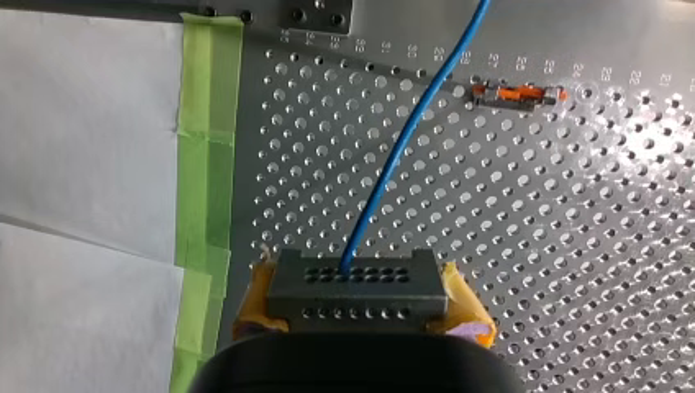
**Need depth of the table at pixel (574, 246) from the camera.**
0.386 m.

**Need depth of the connector at pixel (356, 284) from the camera.**
0.122 m.

**Need depth of the clip at pixel (517, 94) from the camera.**
0.361 m.

**Need depth of the spot at (394, 212) from the camera.**
0.403 m.

